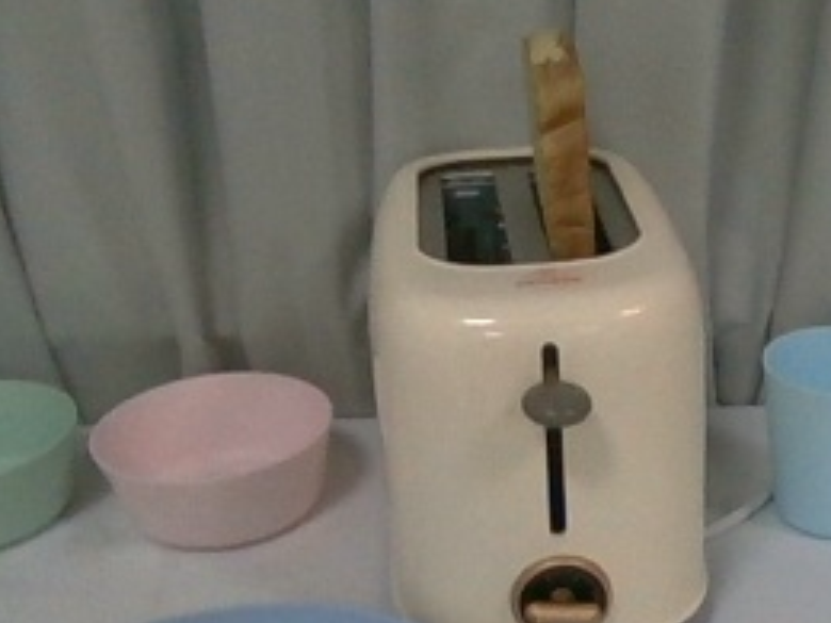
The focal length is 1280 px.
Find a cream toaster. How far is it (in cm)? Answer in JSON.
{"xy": [541, 381], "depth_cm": 46.2}
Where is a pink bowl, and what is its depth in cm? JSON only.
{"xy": [244, 426], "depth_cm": 67.8}
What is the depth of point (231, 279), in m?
0.676
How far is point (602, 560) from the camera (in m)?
0.499
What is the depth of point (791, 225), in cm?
65.7
